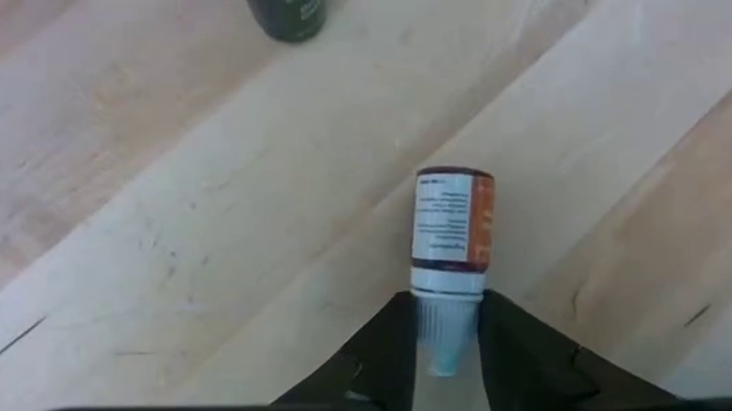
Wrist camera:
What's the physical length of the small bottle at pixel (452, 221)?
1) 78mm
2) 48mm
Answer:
2)
